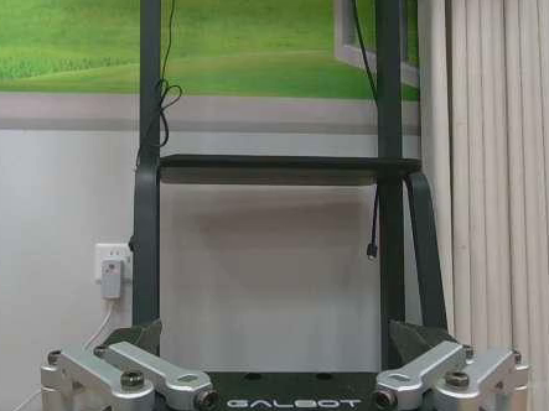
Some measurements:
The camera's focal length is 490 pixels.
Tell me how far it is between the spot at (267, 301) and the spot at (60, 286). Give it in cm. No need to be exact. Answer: The 3D distance between the spot at (267, 301) and the spot at (60, 286) comes to 47 centimetres.
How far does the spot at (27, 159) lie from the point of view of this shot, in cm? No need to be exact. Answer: The distance from the camera to the spot at (27, 159) is 105 centimetres.
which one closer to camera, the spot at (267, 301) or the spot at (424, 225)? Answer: Between the spot at (267, 301) and the spot at (424, 225), the one that comes first in depth is the spot at (424, 225).
